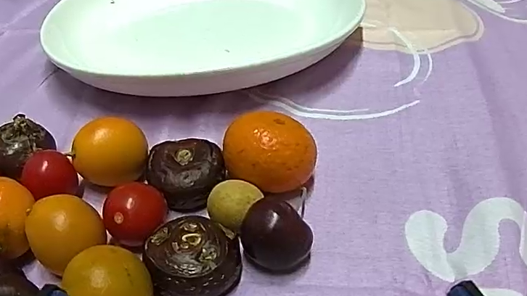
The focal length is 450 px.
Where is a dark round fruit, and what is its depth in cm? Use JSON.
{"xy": [276, 238], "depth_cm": 17.9}
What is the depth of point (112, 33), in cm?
36.2
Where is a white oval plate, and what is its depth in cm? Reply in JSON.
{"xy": [195, 22], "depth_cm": 36.8}
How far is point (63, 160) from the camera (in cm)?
21.3
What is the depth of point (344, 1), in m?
0.346
